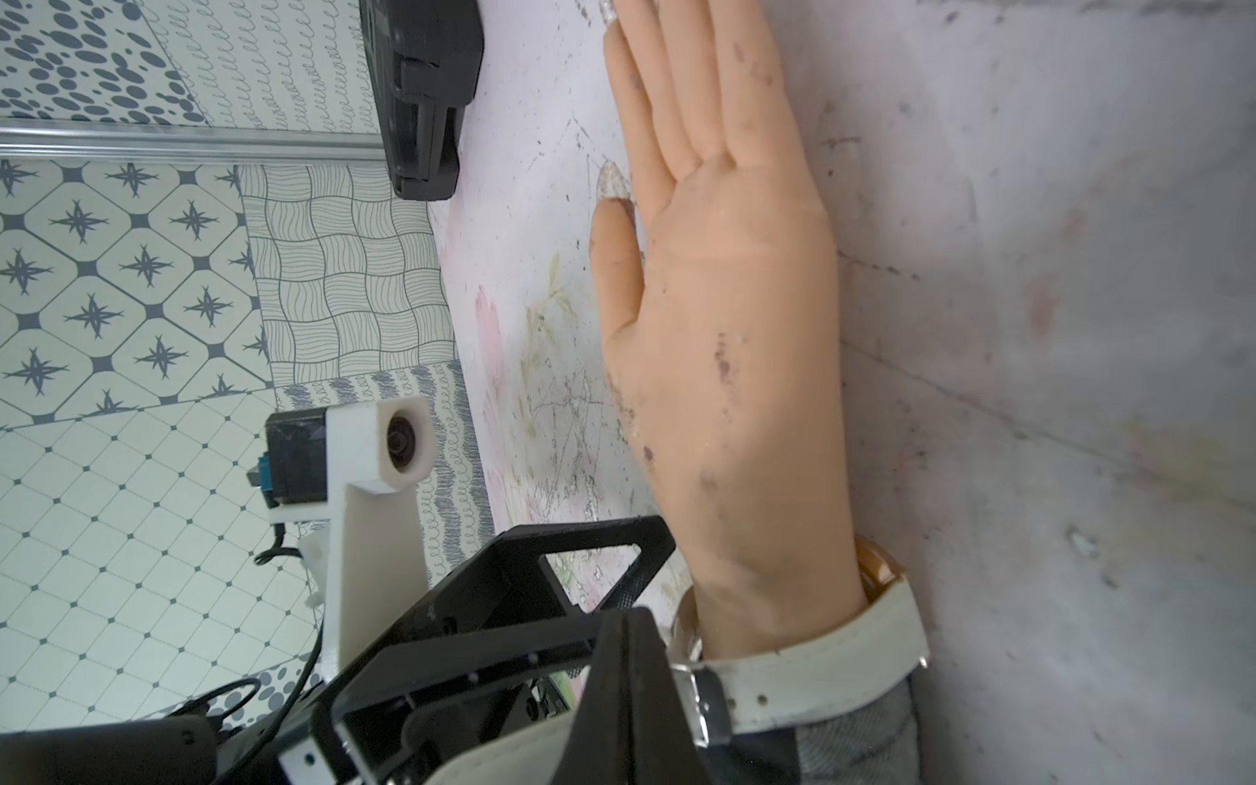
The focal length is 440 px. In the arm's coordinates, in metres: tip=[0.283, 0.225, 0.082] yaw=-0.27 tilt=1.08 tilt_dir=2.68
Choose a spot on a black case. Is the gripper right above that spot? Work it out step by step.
Black case: pixel (420, 36)
Going straight down, the gripper lands at: (720, 591)
Offset right in the picture ~ -0.313 m
Offset up in the picture ~ 0.202 m
Picture right, in the arm's axes = (cos(yaw), sin(yaw)) = (cos(-0.27), sin(-0.27)) = (0.964, -0.267)
Picture up, in the arm's axes = (-sin(yaw), cos(yaw)) = (0.267, 0.964)
Move = offset right * picture right + offset up * picture up = -0.313 * (0.964, -0.267) + 0.202 * (0.267, 0.964) = (-0.248, 0.278) m
New position = tip + move = (0.283, 0.225) + (-0.248, 0.278) = (0.035, 0.503) m
Length of the move = sqrt((-0.248)**2 + 0.278**2) = 0.373 m
Lined up (within 0.02 m)? 0.373 >= 0.02, so no
